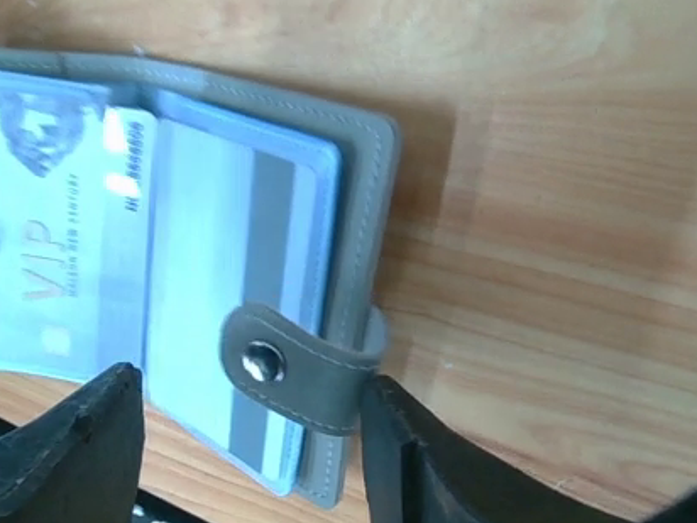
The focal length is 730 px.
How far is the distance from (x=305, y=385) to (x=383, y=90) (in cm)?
7.1

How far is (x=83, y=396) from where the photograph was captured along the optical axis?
117mm

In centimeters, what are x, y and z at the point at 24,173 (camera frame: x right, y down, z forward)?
(-8.7, -2.4, 18.9)

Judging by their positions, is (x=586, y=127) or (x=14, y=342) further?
(x=14, y=342)

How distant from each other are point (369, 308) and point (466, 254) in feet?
0.085

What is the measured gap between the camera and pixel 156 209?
193 millimetres

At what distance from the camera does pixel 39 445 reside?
0.307ft

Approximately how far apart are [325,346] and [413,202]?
4.7cm

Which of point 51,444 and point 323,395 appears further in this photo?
point 323,395

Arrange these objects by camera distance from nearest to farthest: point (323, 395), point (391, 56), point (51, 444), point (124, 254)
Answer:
point (51, 444) < point (323, 395) < point (391, 56) < point (124, 254)

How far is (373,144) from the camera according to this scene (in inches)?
6.33

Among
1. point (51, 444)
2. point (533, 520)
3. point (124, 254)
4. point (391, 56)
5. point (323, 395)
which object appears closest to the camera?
point (533, 520)

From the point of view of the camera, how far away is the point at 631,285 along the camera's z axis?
16.1 centimetres

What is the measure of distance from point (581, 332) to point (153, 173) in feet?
0.372

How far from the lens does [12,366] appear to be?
0.715 ft

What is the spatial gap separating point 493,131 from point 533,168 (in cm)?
1.2

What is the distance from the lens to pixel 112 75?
0.625 ft

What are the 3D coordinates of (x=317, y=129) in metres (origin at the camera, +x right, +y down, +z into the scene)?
(-0.008, -0.030, 0.167)

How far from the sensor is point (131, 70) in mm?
190

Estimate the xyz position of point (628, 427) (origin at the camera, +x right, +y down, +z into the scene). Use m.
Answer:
(0.063, 0.038, 0.170)

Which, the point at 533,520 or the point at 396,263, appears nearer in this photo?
the point at 533,520

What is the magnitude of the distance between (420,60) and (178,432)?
138 millimetres

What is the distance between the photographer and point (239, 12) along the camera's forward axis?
0.180 m
